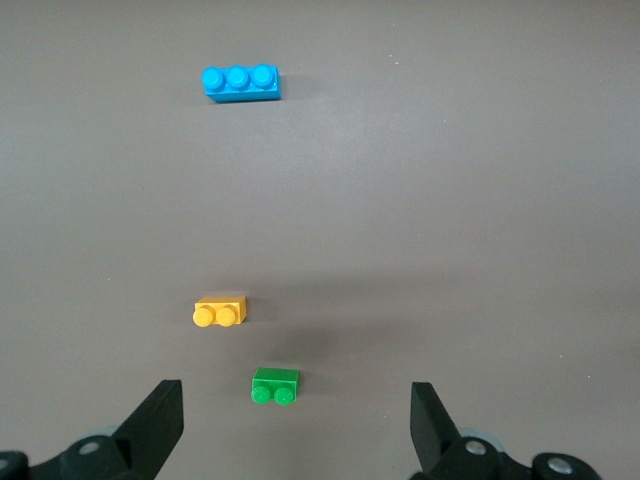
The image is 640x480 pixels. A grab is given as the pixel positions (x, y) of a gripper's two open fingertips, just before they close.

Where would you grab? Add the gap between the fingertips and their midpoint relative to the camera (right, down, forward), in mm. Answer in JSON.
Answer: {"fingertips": [[275, 406], [278, 360]], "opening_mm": 72, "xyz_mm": [-66, 201, 558]}

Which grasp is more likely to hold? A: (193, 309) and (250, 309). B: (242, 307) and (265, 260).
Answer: A

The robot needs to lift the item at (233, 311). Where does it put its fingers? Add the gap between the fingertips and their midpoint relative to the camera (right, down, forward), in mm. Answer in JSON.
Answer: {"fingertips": [[193, 305], [249, 314]], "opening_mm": 81, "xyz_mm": [-144, 92, 548]}

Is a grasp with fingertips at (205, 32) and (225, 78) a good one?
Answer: No

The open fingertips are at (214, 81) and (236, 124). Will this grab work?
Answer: No

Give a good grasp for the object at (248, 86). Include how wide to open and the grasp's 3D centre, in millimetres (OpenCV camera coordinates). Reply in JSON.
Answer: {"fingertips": [[243, 64], [245, 105]], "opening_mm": 53, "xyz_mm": [-104, -211, 510]}

